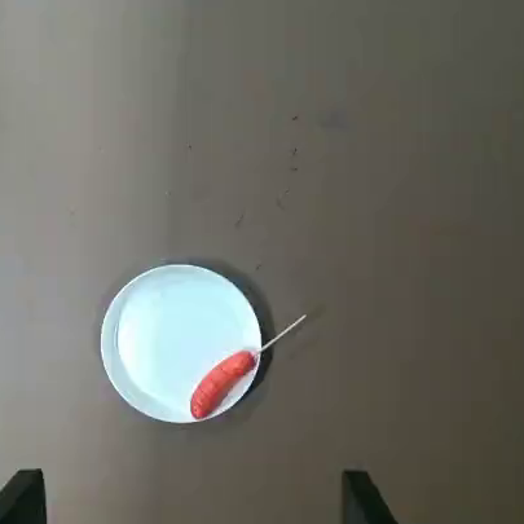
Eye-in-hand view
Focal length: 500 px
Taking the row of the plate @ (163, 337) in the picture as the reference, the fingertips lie below it.
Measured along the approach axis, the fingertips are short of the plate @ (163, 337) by 43.0 cm.
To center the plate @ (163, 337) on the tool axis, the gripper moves 6.4 cm to the left and 3.9 cm down.
